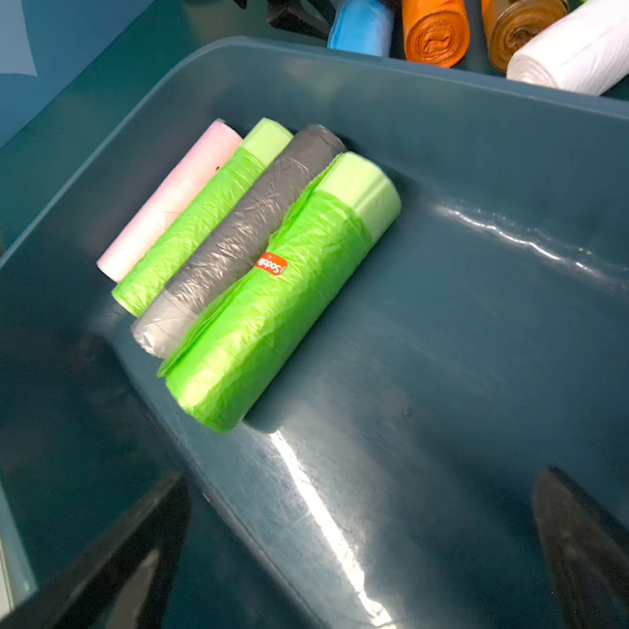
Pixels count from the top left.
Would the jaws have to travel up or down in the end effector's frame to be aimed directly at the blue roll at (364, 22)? up
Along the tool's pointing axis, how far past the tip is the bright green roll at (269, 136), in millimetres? 197
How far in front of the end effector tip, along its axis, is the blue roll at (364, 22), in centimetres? 24.7
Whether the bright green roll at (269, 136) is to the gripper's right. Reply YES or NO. NO
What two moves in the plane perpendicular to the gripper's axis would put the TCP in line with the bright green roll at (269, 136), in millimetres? 59 to the left / 73 up
